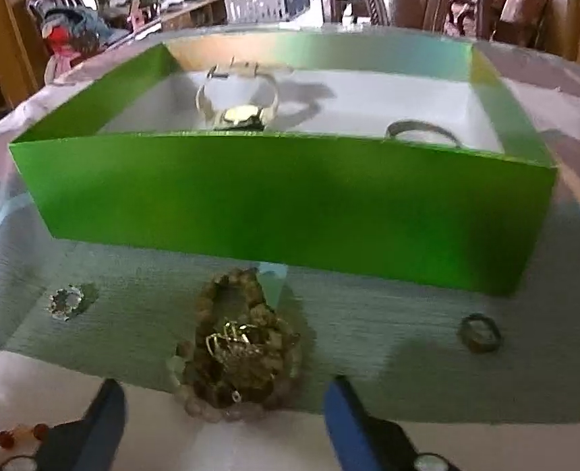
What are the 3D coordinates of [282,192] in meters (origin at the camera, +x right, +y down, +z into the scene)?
(-0.003, -0.018, 0.177)

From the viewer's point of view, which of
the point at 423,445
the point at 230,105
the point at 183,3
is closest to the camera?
the point at 423,445

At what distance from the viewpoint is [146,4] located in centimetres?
328.4

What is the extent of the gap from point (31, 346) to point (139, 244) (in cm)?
8.3

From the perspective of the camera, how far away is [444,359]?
6.39 inches

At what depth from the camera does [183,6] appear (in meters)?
3.867

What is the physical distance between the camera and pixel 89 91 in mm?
257

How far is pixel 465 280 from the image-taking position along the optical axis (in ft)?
0.606

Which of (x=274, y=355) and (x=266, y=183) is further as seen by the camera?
(x=266, y=183)

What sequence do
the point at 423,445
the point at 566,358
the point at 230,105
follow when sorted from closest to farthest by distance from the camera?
1. the point at 423,445
2. the point at 566,358
3. the point at 230,105

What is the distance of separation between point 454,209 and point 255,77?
0.191 metres

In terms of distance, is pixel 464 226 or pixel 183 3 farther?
pixel 183 3

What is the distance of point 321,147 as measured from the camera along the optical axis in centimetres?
15.8

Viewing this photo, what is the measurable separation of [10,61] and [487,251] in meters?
3.480

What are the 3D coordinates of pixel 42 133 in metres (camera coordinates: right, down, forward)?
(-0.148, -0.067, 0.218)

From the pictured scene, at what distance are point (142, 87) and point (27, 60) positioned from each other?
3122mm

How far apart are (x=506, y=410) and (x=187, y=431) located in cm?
12.8

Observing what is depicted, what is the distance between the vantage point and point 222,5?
4.528m

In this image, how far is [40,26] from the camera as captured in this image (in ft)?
8.045

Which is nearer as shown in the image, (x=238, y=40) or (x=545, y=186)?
(x=545, y=186)

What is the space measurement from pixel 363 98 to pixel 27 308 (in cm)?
29.6

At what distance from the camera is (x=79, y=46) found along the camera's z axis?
8.290ft

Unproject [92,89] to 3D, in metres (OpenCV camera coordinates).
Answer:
(-0.136, -0.108, 0.260)
